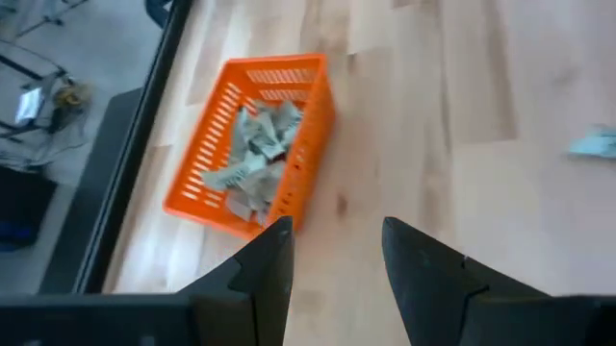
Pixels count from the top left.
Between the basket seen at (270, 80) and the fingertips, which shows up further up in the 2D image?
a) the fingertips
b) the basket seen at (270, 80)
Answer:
b) the basket seen at (270, 80)
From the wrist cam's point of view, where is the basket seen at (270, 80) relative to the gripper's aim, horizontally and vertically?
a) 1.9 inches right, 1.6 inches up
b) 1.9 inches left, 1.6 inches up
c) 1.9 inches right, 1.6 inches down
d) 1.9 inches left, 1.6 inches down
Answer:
b) 1.9 inches left, 1.6 inches up
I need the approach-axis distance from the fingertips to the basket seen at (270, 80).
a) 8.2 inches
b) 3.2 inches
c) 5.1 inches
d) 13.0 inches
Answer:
a) 8.2 inches
